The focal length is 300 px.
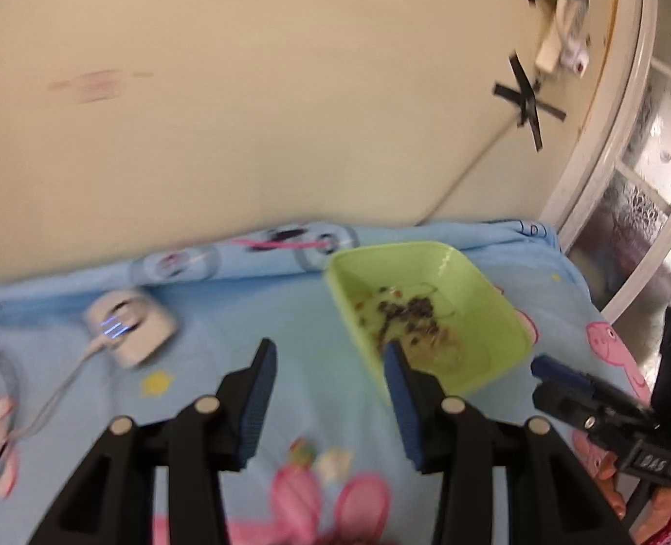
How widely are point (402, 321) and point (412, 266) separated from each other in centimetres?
7.0

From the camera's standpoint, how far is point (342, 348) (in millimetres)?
267

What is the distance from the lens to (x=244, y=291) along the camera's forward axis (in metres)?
0.287

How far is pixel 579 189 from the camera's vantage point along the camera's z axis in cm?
47.1

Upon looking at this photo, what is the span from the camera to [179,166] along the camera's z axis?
22.3 cm

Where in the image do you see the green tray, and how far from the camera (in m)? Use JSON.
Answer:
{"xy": [427, 263], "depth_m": 0.341}

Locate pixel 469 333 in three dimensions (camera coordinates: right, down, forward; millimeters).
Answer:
(150, 67, 308)

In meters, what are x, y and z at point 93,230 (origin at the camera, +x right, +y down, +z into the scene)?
(-0.228, -0.042, 0.214)

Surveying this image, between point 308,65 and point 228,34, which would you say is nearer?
point 228,34

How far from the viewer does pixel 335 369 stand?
0.819 ft

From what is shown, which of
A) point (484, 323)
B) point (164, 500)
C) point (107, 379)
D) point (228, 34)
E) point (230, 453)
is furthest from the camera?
point (484, 323)

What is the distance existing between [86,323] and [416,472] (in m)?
0.324

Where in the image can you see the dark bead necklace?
(410,311)

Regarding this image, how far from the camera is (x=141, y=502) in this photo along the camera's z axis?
0.148ft

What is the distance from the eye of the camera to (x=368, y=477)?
0.185m

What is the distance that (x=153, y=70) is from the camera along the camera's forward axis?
156 mm

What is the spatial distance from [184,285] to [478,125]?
15.38 inches

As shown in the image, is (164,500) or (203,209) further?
(203,209)

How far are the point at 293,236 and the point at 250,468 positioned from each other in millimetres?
213

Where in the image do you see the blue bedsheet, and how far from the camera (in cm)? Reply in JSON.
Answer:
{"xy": [238, 311], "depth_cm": 27.2}
